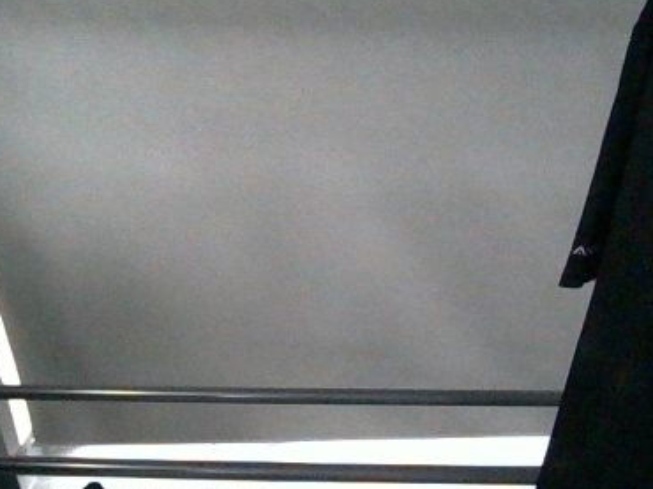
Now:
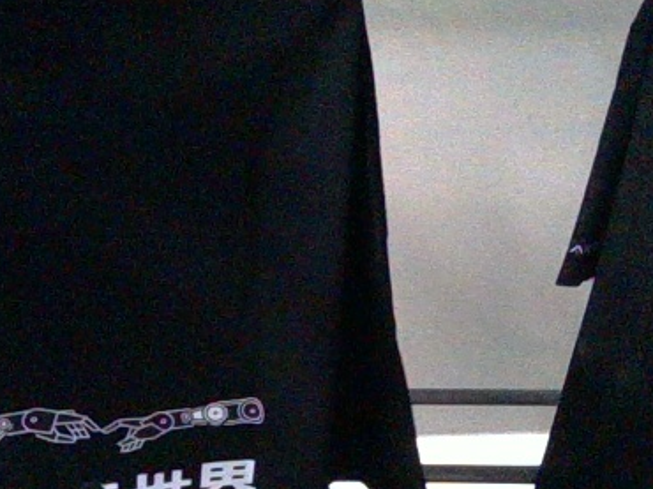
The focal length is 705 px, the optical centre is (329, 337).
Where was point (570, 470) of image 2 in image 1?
[571, 472]
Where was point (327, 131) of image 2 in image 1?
moved
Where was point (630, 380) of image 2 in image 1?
[631, 381]
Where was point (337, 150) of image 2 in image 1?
moved
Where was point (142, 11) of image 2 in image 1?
moved
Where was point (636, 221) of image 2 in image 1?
[637, 222]
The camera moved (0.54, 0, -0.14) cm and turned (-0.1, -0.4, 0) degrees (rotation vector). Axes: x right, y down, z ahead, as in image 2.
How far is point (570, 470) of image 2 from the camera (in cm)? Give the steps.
Match in image 1: (571, 472)
Lens distortion: small
With the camera's turn undone = (571, 472) rotated by (0.1, 0.4, 0) degrees = (576, 471)
Shift in x = 576 - 570 = 6 px, too small to triangulate
Estimated depth: about 82.3 cm
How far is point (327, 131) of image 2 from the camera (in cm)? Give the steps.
Match in image 1: it moved, so can't triangulate
Estimated depth: about 29.8 cm
